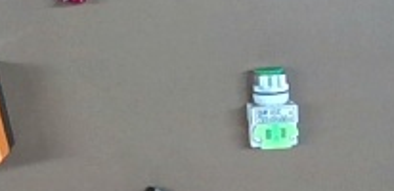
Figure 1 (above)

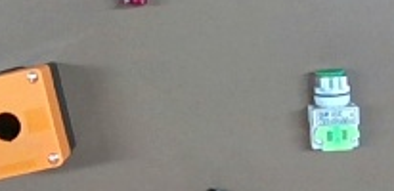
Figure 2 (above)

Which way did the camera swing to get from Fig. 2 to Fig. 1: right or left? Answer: right
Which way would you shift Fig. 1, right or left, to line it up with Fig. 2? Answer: right
